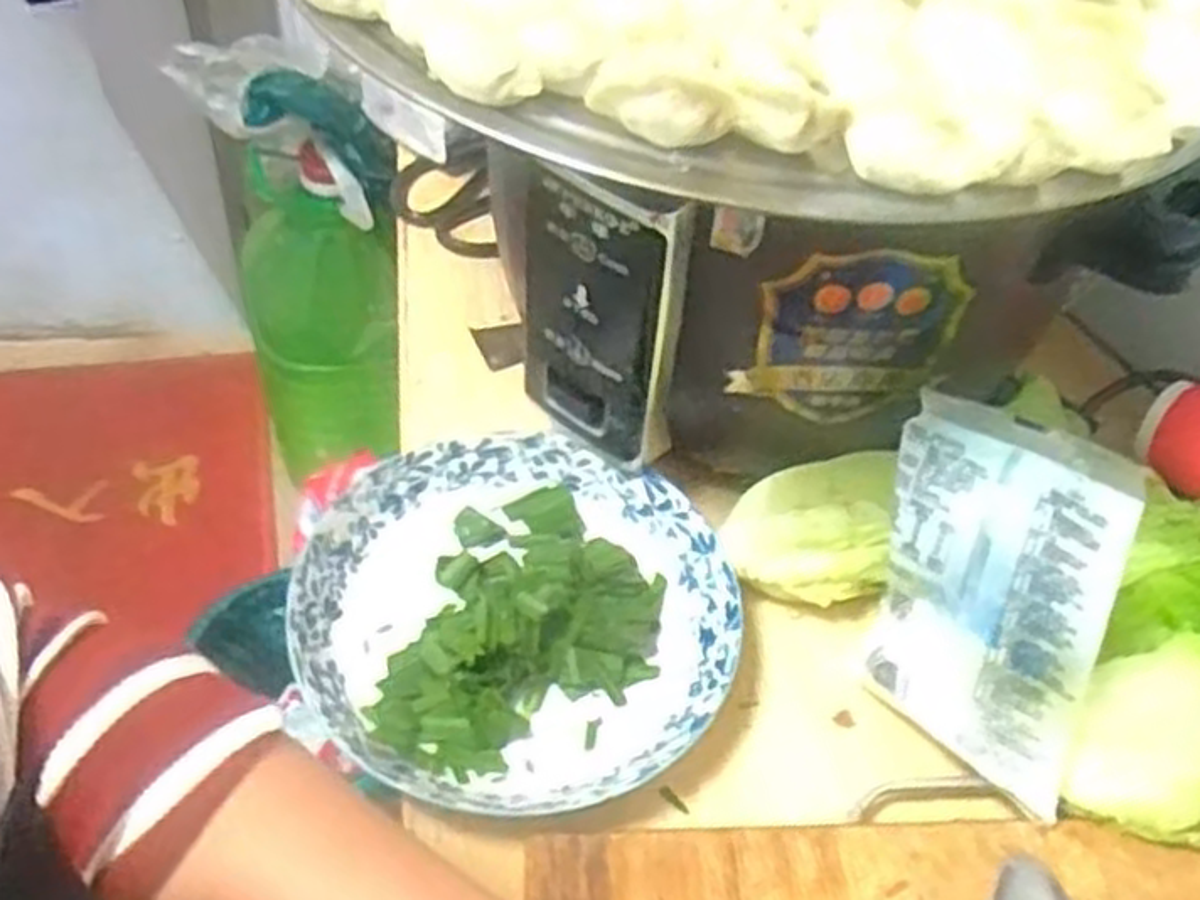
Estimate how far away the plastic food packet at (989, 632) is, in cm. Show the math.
Edges: (1060, 432), (967, 767)
Actual size ≈ 14.8 cm
Size in pixels = √((1060 − 967)² + (767 − 432)²) = 348 px
Focal length ≈ 1190 px
Depth = focal length × actual size ÷ size in pixels = 1190 × 14.8 ÷ 348 = 50.6 cm
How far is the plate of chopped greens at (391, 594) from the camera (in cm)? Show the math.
Edges: (285, 622), (743, 622)
Actual size ≈ 21.2 cm
Size in pixels = 743 − 285 = 458 px
Depth = focal length × actual size ÷ size in pixels = 1190 × 21.2 ÷ 458 = 55.1 cm
